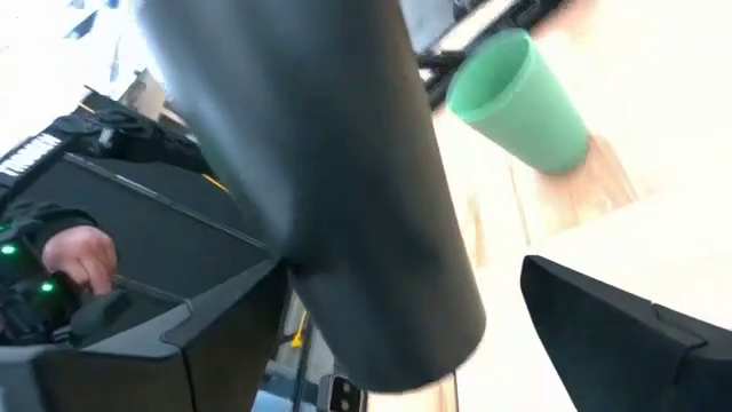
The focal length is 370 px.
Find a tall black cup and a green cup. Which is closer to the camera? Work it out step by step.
Tall black cup: at (293, 81), depth ≈ 8.5 cm
Green cup: at (507, 96), depth ≈ 28.2 cm
Comparison: 8.5 < 28.2
Closer to the camera: tall black cup
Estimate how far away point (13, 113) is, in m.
2.374
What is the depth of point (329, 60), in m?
0.086
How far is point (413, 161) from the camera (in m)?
0.103
